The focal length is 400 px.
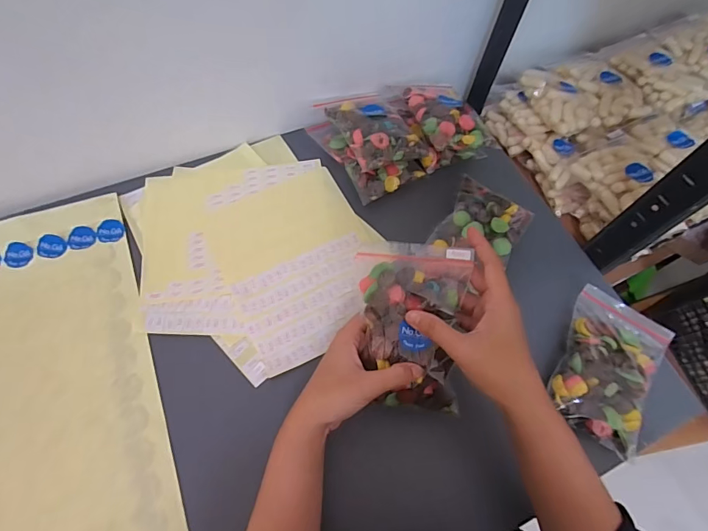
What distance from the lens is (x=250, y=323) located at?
41.1 centimetres

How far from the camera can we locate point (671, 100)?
53.9cm

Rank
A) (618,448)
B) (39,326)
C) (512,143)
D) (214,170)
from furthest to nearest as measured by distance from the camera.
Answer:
(512,143) > (214,170) > (39,326) > (618,448)

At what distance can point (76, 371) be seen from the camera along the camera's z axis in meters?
0.387

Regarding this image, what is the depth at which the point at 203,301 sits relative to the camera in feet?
1.380

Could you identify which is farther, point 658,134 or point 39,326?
point 658,134

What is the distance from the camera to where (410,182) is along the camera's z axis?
1.588ft

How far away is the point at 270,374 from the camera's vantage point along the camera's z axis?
38.9cm

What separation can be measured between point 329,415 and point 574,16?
28.25 inches

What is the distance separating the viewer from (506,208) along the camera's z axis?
1.515 feet

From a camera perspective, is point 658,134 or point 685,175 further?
point 658,134

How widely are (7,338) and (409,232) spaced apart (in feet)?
1.402

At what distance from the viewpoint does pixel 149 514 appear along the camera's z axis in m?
0.340

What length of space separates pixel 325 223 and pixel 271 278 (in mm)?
94

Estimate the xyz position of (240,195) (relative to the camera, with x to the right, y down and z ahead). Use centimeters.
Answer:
(-13.5, -8.3, 48.1)

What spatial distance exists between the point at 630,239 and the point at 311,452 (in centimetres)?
38.9

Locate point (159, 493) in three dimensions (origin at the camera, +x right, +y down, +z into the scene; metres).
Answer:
(-0.167, 0.196, 0.346)

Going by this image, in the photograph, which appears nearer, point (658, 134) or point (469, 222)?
point (469, 222)

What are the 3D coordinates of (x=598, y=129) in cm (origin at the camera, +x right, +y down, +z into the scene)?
(31.5, -17.6, 52.2)

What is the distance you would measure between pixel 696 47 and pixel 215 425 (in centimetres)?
79.6

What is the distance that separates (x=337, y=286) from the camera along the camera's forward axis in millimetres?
434

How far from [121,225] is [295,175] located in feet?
0.674

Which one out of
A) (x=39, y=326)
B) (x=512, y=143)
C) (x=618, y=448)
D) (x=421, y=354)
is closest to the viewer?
(x=421, y=354)
